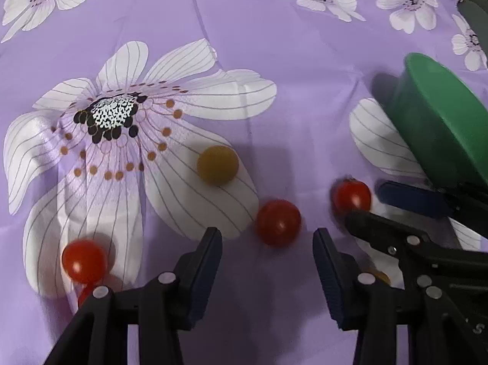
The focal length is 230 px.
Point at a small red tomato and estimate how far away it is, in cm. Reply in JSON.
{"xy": [277, 222], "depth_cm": 12.8}
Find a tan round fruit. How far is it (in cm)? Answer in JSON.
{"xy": [218, 162], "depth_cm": 13.9}
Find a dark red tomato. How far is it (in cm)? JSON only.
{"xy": [351, 194], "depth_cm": 15.0}
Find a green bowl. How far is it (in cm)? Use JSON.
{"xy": [451, 134], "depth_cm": 13.3}
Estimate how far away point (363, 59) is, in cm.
28.6
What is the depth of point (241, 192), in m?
0.153
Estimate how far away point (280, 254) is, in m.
0.139
